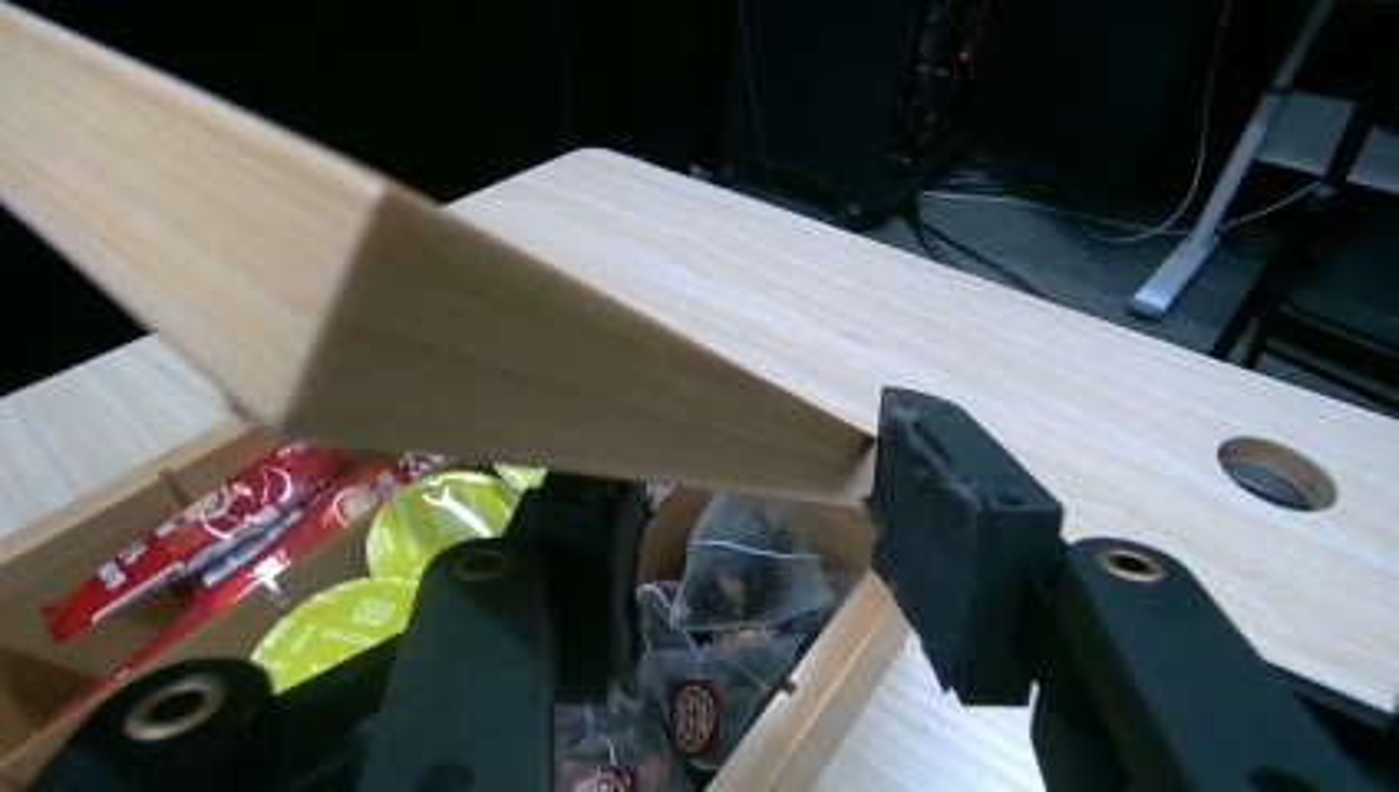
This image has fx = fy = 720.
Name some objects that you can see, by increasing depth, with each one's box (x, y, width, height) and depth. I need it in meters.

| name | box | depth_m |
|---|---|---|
| wooden box | [0, 3, 1399, 786] | 0.065 |
| wooden box | [0, 419, 907, 370] | 0.222 |
| red stick packet | [56, 452, 389, 264] | 0.224 |
| red stick packet | [40, 439, 306, 205] | 0.235 |
| black chair | [1211, 59, 188, 350] | 0.868 |
| black computer tower | [723, 0, 221, 214] | 1.598 |

